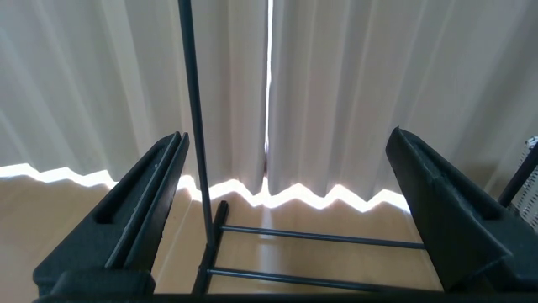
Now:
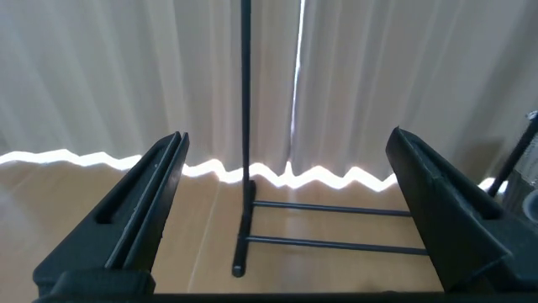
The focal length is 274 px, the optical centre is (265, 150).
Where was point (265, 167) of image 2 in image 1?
[240, 184]
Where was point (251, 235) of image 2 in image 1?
[215, 267]
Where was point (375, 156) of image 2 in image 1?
[360, 173]
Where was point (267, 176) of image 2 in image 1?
[243, 194]
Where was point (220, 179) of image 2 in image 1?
[192, 197]
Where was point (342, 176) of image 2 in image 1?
[324, 195]
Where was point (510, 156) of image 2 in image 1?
[507, 186]
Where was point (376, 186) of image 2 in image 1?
[360, 206]
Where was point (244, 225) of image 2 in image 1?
[207, 255]
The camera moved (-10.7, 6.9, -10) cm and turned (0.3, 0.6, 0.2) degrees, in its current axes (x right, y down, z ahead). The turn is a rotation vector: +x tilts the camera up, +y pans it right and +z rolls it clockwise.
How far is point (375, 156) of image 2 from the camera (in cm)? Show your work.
Match in image 1: (360, 173)
Lens distortion: small
With the camera's turn undone = (360, 173) rotated by (-0.3, -0.6, -0.2) degrees = (357, 174)
Disparity in x = 357 - 375 = -18 px
Pixels from centre = 357 - 265 = 92 px
Depth = (focal length * move right - pixels from centre * move ahead) / disparity = (274 * (-10.7) - 92 * (-10)) / (-18) = (-2931.8 - (-920)) / (-18) = -2011.8 / (-18) = 111.8 cm
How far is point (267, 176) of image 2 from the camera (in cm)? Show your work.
Match in image 1: (243, 194)
Lens distortion: small
With the camera's turn undone = (243, 194) rotated by (-0.3, -0.6, -0.2) degrees = (240, 196)
Disparity in x = 240 - 267 = -27 px
Pixels from centre = 240 - 265 = -25 px
Depth = (focal length * move right - pixels from centre * move ahead) / disparity = (274 * (-10.7) - (-25) * (-10)) / (-27) = (-2931.8 - 250) / (-27) = -3181.8 / (-27) = 117.8 cm
